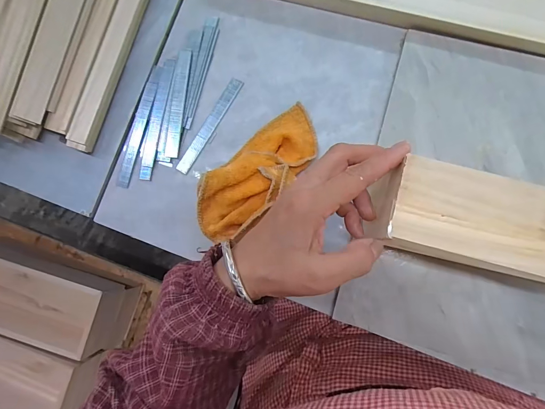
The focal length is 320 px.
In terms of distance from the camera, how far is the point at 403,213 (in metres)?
0.209

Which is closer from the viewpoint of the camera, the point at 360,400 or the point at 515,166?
the point at 360,400

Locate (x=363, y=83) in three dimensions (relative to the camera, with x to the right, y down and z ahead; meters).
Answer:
(0.095, -0.126, 0.330)

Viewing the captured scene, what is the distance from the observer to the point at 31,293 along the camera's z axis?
51.5cm

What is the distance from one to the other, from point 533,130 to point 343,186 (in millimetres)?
235

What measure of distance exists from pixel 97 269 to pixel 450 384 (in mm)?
556

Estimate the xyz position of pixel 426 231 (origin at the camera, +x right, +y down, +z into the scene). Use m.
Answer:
(0.101, 0.018, 0.207)

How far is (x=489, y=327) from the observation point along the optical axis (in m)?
0.292

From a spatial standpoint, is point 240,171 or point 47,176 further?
point 47,176

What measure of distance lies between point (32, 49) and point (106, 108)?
85 mm

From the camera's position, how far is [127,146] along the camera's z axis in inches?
13.41

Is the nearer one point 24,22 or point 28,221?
point 24,22

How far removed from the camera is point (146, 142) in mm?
339

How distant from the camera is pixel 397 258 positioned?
0.299 meters

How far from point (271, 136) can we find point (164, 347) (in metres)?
0.214

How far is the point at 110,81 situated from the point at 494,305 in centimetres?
44.4

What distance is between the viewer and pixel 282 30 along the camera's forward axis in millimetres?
339

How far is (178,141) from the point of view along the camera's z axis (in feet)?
1.103

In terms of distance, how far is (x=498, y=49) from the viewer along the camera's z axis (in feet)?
1.031

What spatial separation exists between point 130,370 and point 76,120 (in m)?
0.252

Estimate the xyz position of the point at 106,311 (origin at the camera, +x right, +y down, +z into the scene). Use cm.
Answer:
(-24.8, 15.9, 47.4)

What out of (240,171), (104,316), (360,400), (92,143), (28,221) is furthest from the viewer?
(28,221)

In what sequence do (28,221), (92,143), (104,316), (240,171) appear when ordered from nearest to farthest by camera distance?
(240,171) → (92,143) → (104,316) → (28,221)
